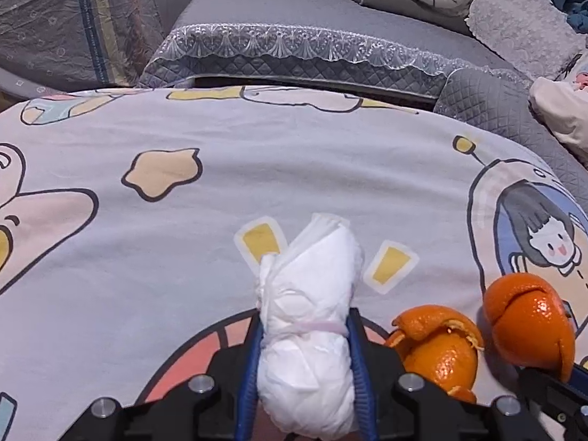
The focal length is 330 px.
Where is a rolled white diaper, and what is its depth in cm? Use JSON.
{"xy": [306, 336], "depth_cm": 10.1}
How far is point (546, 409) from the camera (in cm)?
11.3
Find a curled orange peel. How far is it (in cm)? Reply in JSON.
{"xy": [439, 348], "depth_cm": 13.1}
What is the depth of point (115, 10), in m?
0.91
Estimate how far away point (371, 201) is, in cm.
21.4
